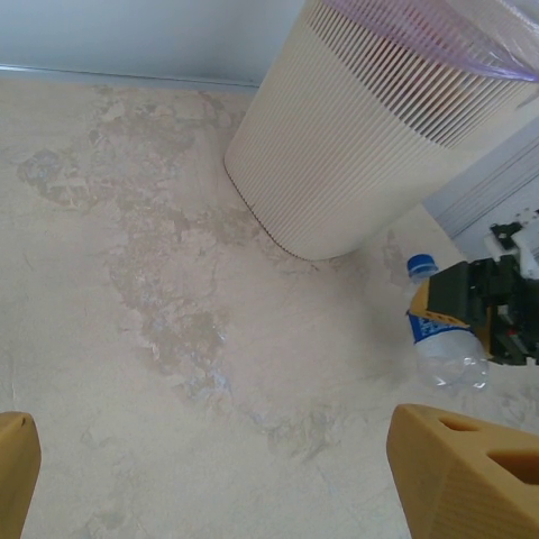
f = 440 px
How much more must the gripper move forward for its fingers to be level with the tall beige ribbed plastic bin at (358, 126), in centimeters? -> About 34.5 centimeters.
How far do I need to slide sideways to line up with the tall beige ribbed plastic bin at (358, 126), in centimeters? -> 13.6 centimeters right.
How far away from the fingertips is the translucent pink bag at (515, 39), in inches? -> About 14.4 inches.
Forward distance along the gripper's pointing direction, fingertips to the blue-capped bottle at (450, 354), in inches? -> About 10.5 inches.
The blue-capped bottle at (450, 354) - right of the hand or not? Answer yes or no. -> Yes.
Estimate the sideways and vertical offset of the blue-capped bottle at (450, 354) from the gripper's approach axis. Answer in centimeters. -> 23.1 centimeters right, then 18.4 centimeters down.
